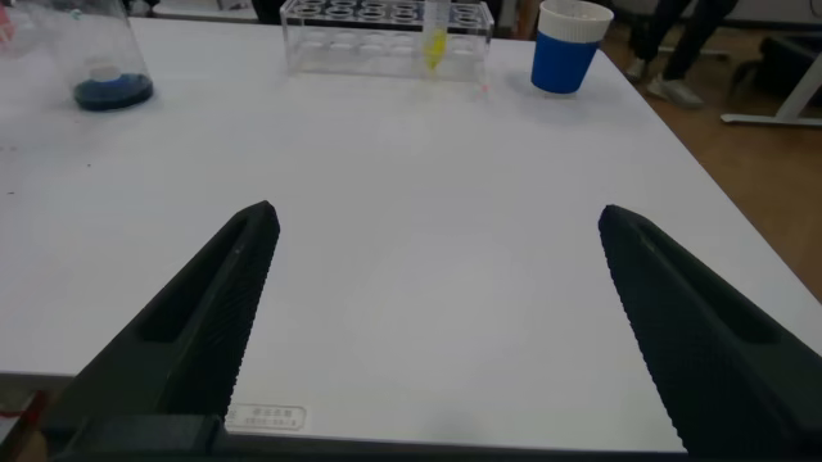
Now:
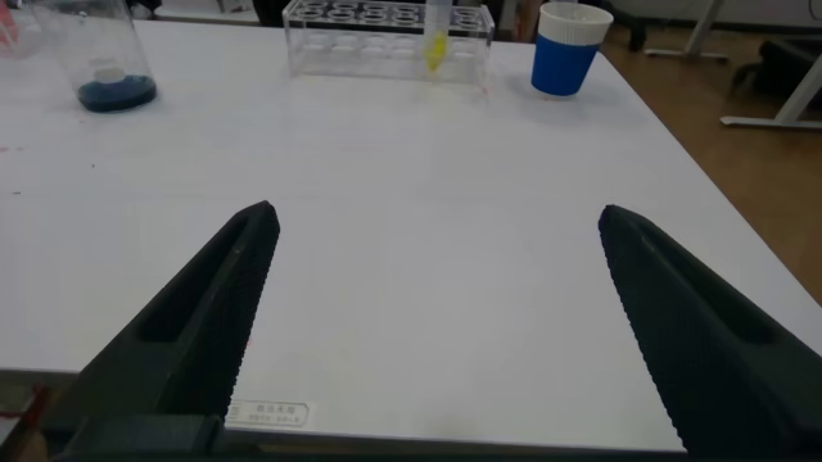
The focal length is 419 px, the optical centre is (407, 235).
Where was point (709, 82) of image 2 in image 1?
[709, 79]
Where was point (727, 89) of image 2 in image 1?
[727, 86]
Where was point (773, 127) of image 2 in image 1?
[774, 125]
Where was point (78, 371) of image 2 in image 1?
[76, 373]
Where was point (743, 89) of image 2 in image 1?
[743, 86]
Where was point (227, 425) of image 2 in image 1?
[226, 426]
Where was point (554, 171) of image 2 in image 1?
[554, 170]
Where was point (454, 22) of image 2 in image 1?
[453, 19]
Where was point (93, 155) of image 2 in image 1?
[88, 155]
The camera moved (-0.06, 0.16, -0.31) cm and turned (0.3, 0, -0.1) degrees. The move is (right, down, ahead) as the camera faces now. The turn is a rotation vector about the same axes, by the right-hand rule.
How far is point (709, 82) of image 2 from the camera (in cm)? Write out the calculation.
In image 1: (709, 79)
Lens distortion: small
With the camera's turn undone = (709, 79) rotated by (-0.3, 0, 0.1) degrees = (709, 82)
Shift in x = 709 − 709 = 0 px, too small to triangulate
Depth ≈ 243.0 cm
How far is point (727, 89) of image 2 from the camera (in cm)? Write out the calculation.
In image 1: (727, 86)
Lens distortion: small
With the camera's turn undone = (727, 86) rotated by (-0.3, 0, 0.1) degrees = (727, 89)
Shift in x = 727 − 727 = 0 px, too small to triangulate
Depth ≈ 238.1 cm
